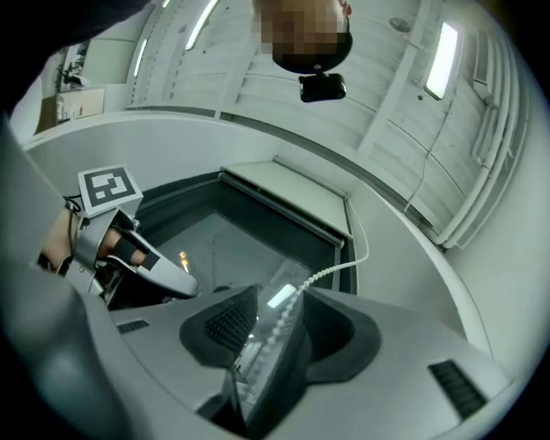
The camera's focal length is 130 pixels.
(1) Pixel <326, 192> — depth?
Options: 0.723 metres | 1.033 metres | 0.506 metres | 0.354 metres
Solution: 1.033 metres
(2) What's the depth of pixel <236, 177> in this frame?
Options: 0.067 metres | 0.145 metres | 0.686 metres | 0.315 metres
Solution: 0.686 metres
(3) Compare the depth of pixel <393, 198> and pixel <274, 281>; which is closer to the camera?
Options: pixel <274, 281> | pixel <393, 198>
Solution: pixel <274, 281>
(4) Tell me how far it is between pixel <393, 198> and pixel <284, 125>.
Options: 2.771 metres | 1.321 metres | 0.630 metres
Solution: 1.321 metres
(5) How far is pixel <302, 263> from me, looking through this camera?
Options: 0.872 metres | 1.731 metres | 0.439 metres
Solution: 0.439 metres
(6) Estimate the distance that separates pixel <236, 177> and pixel <328, 287>.
Options: 0.675 metres | 0.436 metres
Solution: 0.675 metres
